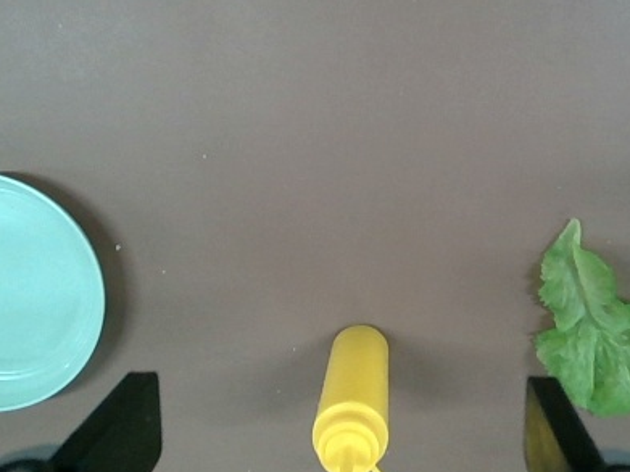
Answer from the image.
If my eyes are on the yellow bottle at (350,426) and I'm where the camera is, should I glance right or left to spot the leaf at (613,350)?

right

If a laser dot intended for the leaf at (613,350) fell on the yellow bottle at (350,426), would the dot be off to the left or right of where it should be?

left

